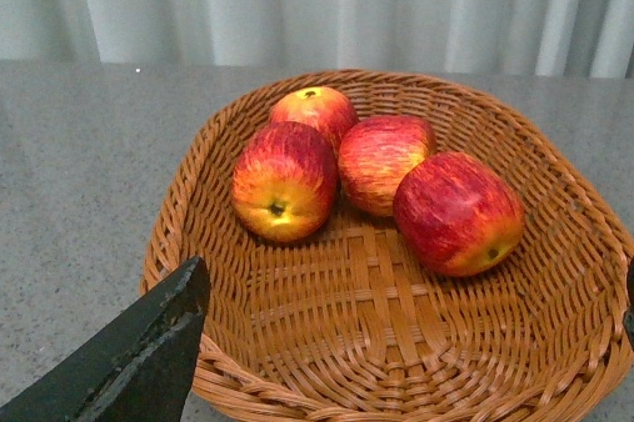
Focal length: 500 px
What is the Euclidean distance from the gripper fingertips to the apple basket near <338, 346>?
Around 16.8 centimetres.

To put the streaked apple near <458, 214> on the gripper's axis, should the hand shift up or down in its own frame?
Down.

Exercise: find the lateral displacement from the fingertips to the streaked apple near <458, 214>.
Right: 4.1 centimetres.

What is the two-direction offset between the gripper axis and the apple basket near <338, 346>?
Left: 2.2 centimetres, down: 13.8 centimetres.

